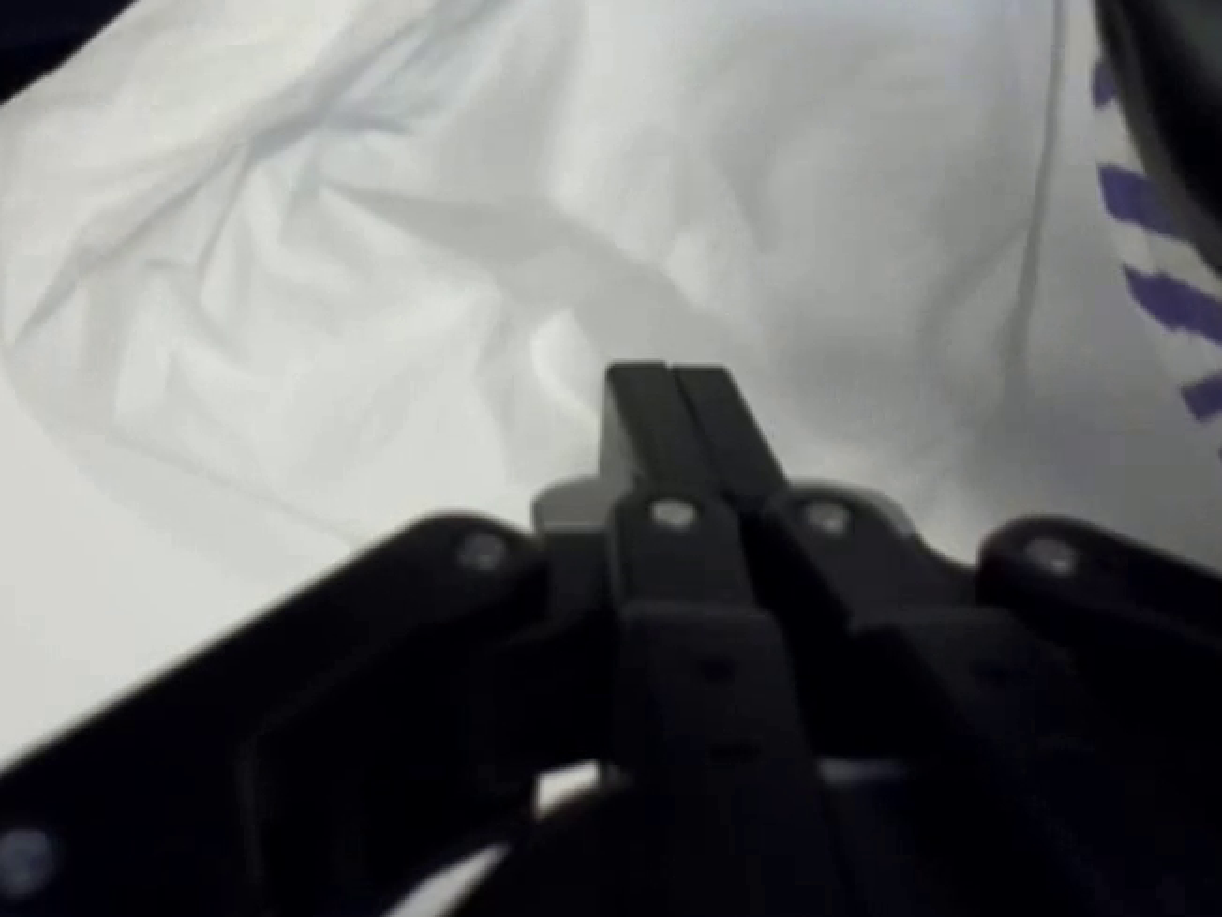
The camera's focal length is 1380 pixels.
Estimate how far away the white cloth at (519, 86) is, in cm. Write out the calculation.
True span ~ 17.8 cm
Endpoints: (26, 96), (1049, 76)
Span in the image = sqrt((1049 - 26)**2 + (96 - 76)**2) = 1023 px
Depth = focal length * true span / span in the image = 1380 * 17.8 / 1023 = 24.0 cm
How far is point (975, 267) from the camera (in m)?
0.195
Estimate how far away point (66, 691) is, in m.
0.253
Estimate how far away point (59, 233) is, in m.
0.260
